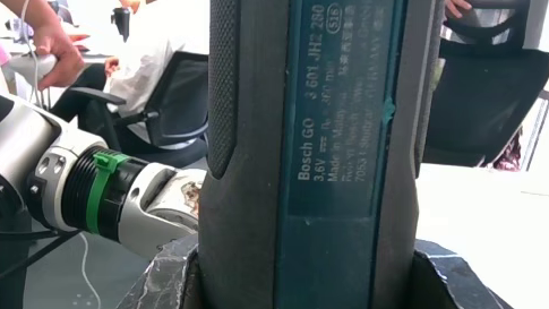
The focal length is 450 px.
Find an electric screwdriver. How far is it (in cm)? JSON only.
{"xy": [326, 13], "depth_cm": 5.7}
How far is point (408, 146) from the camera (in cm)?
6.4
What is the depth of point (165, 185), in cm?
25.4
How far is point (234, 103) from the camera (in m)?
0.063
